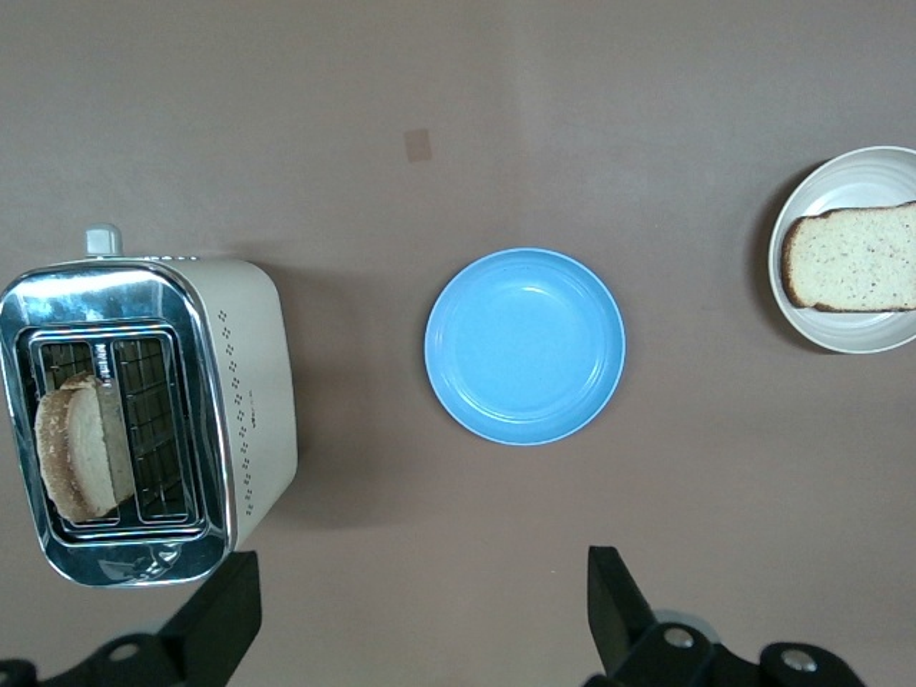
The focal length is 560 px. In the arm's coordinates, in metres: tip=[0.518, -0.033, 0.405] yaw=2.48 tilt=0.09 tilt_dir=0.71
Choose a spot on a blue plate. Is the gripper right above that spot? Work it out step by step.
Blue plate: at (525, 344)
Going straight down, the gripper lands at: (460, 339)
Gap right in the image ≈ 0.067 m
Gap up in the image ≈ -0.006 m
Image right, in the arm's axes = (cos(yaw), sin(yaw)) = (cos(2.48), sin(2.48)) = (-0.789, 0.614)
Image up, in the arm's axes = (-sin(yaw), cos(yaw)) = (-0.614, -0.789)
Move = gap right · image right + gap up · image up = 0.067 · (-0.789, 0.614) + (-0.006) · (-0.614, -0.789) = (-0.049, 0.046) m
Goal = tip + move = (0.518, -0.033) + (-0.049, 0.046) = (0.469, 0.013) m
Distance to move = √((-0.049)² + 0.046²) = 0.067 m
Lined up (within 0.02 m)? 0.067 ≥ 0.02, so no
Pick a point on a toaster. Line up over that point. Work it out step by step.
Toaster: at (179, 335)
Going straight down, the gripper lands at: (460, 339)
Gap right in the image ≈ -0.195 m
Gap up in the image ≈ 0.033 m
Image right, in the arm's axes = (cos(yaw), sin(yaw)) = (cos(2.48), sin(2.48)) = (-0.789, 0.614)
Image up, in the arm's axes = (-sin(yaw), cos(yaw)) = (-0.614, -0.789)
Move = gap right · image right + gap up · image up = -0.195 · (-0.789, 0.614) + 0.033 · (-0.614, -0.789) = (0.134, -0.146) m
Goal = tip + move = (0.518, -0.033) + (0.134, -0.146) = (0.652, -0.179) m
Distance to move = √(0.134² + (-0.146)²) = 0.198 m
Lined up before moving (within 0.02 m)? 0.198 ≥ 0.02, so no
